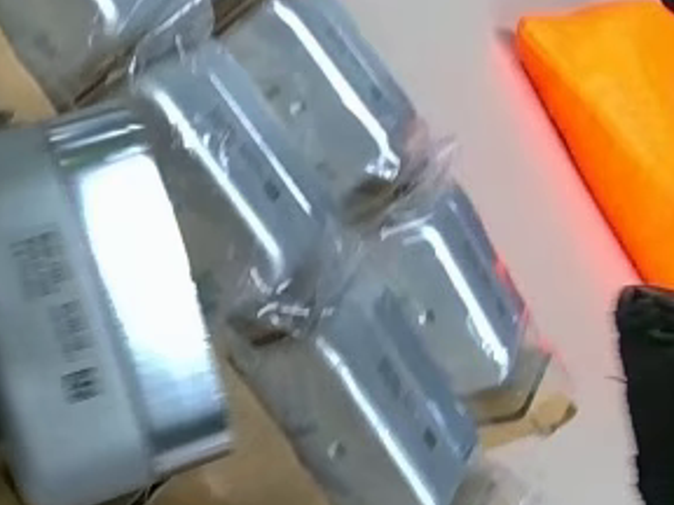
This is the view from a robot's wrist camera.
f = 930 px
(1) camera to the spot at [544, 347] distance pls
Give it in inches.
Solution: 8.2 in.
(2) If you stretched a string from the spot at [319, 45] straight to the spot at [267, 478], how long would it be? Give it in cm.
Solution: 8.4 cm.
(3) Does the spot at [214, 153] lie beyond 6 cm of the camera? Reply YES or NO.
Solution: YES.
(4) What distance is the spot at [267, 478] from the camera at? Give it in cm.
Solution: 14.6 cm.
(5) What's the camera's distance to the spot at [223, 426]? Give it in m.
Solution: 0.103 m.
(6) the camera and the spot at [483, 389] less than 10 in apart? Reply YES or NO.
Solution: YES.
